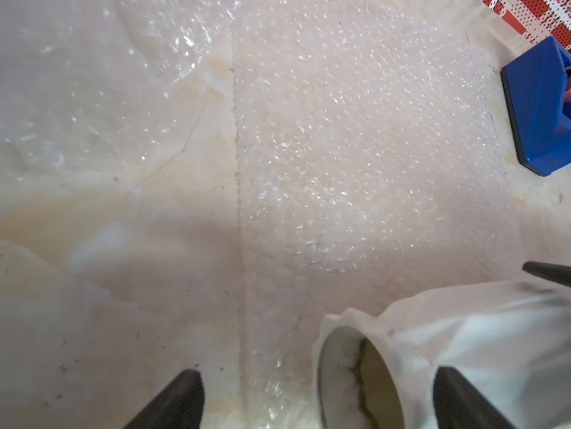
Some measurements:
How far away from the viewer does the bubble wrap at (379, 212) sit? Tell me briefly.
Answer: 22.2 cm.
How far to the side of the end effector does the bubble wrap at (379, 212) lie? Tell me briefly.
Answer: About 4.7 cm right.
